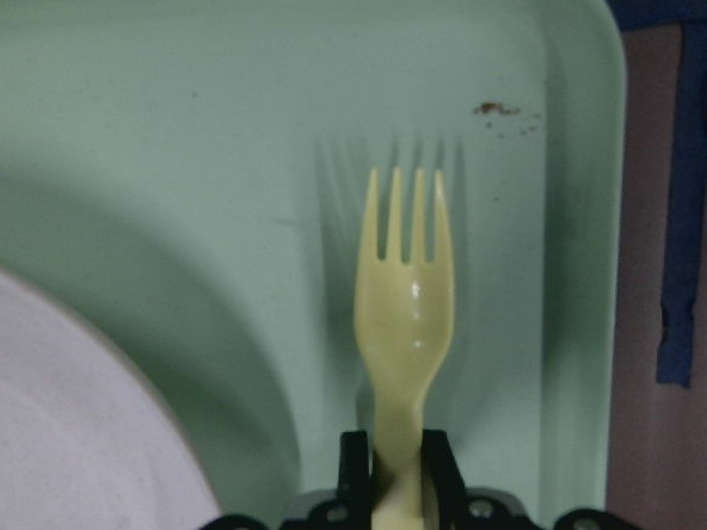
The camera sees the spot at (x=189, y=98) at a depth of 5.6 inches.
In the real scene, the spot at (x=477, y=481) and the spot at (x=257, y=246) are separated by 3.8 inches, point to point.
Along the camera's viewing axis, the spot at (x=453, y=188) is 5.8 inches out.
